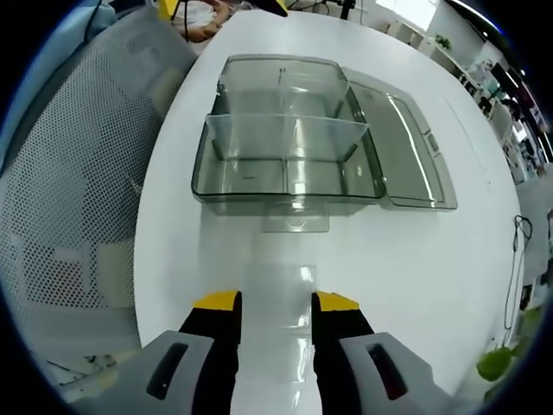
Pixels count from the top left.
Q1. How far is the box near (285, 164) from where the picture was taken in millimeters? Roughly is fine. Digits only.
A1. 149

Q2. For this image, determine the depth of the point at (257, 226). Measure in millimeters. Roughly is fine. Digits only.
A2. 136

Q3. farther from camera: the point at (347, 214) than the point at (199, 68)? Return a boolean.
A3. false

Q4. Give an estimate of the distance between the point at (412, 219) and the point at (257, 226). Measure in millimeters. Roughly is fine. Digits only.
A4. 148

